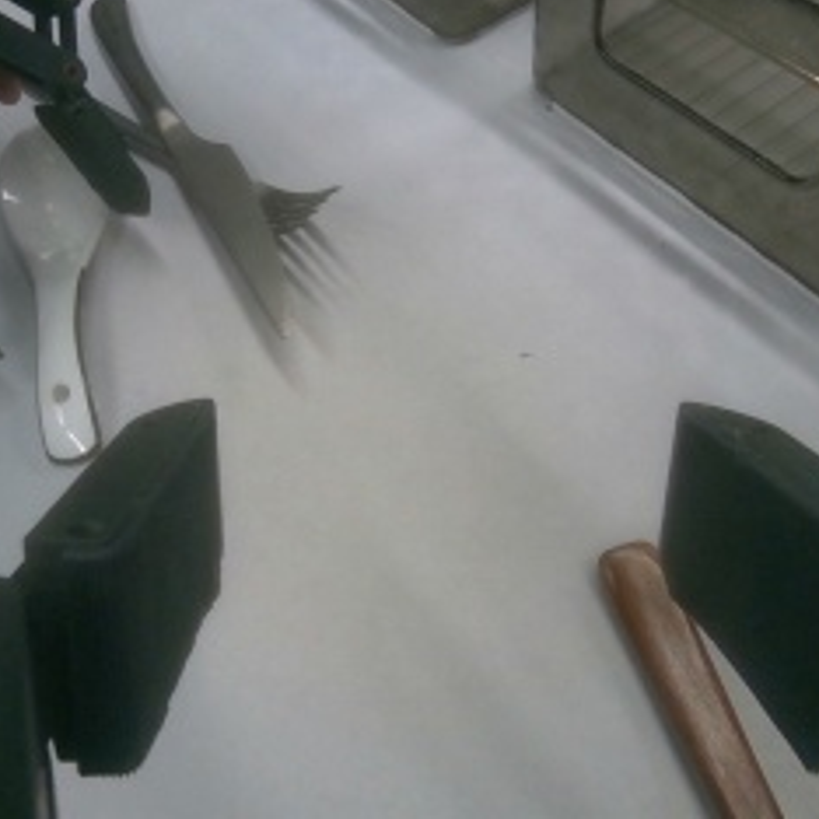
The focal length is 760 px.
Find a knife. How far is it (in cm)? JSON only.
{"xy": [211, 176], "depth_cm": 27.0}
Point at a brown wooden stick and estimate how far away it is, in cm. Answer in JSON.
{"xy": [691, 698], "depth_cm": 16.8}
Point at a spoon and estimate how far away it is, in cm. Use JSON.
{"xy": [57, 215], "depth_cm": 27.1}
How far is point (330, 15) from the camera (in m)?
0.321
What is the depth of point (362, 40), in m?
0.309
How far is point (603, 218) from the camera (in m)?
0.246
